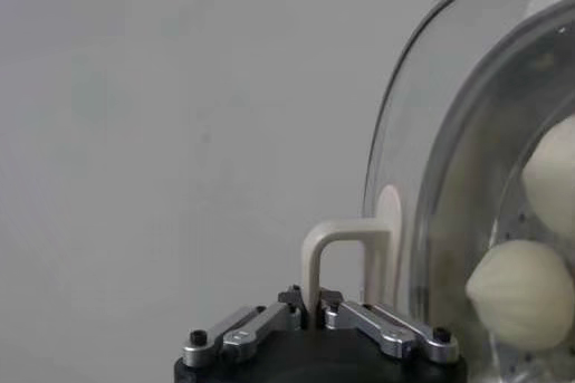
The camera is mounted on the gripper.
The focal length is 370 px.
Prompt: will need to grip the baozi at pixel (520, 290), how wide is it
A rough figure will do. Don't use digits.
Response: Seven centimetres

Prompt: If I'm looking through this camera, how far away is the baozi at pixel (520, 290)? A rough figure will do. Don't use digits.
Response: Twenty-four centimetres

